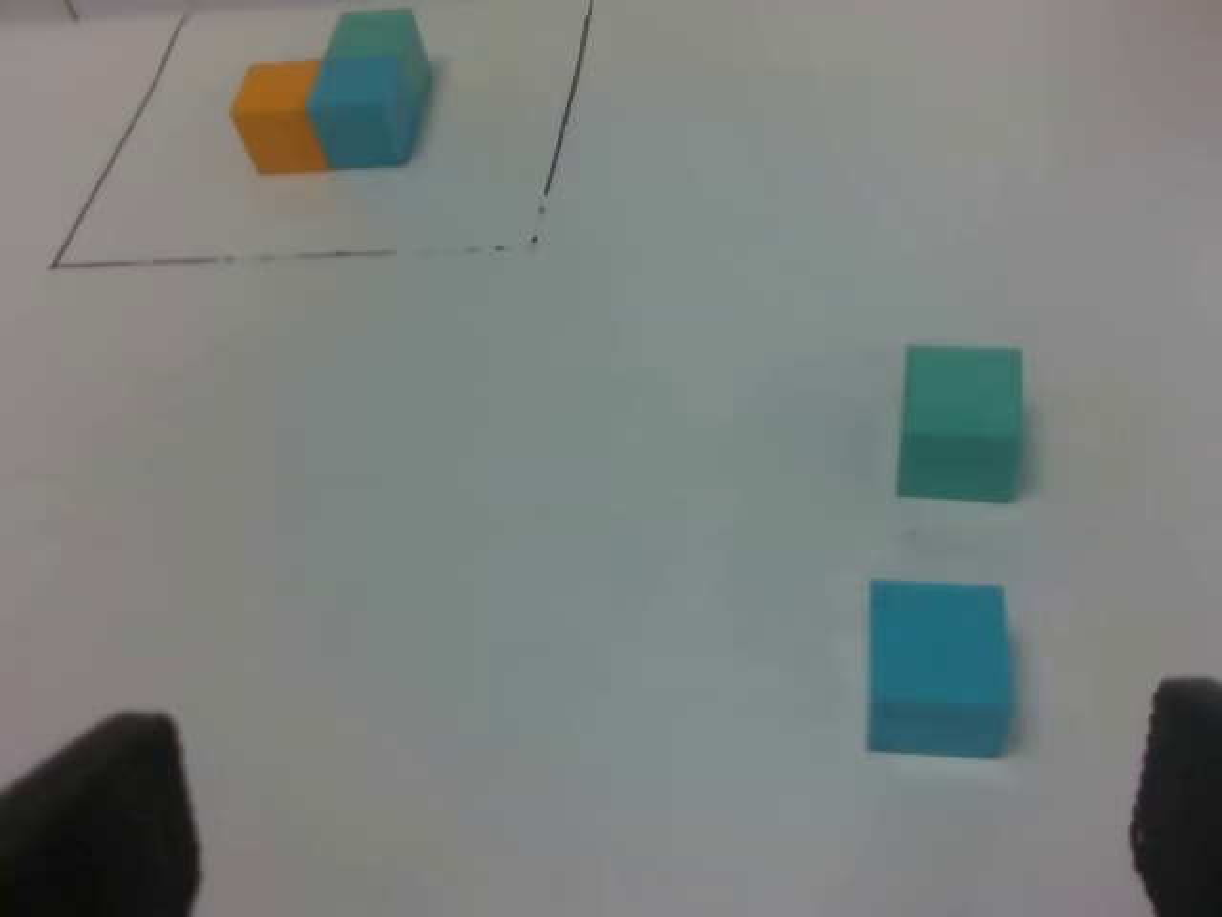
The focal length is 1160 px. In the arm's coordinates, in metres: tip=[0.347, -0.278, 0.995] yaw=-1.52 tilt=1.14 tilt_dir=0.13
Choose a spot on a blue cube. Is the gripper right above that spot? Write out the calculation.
Blue cube: at (938, 667)
Going straight down, the gripper lands: below the image
Error right in the image ~ 0.069 m
Error up in the image ~ 0.128 m
Image right, in the arm's axes = (cos(yaw), sin(yaw)) = (cos(-1.52), sin(-1.52)) = (0.051, -0.999)
Image up, in the arm's axes = (-sin(yaw), cos(yaw)) = (0.999, 0.051)
Move = error right * image right + error up * image up = 0.069 * (0.051, -0.999) + 0.128 * (0.999, 0.051) = (0.131, -0.062) m
Goal = tip + move = (0.347, -0.278) + (0.131, -0.062) = (0.478, -0.340) m
Length of the move = sqrt(0.131**2 + (-0.062)**2) = 0.145 m
Lined up (within 0.02 m)? 0.145 >= 0.02, so no
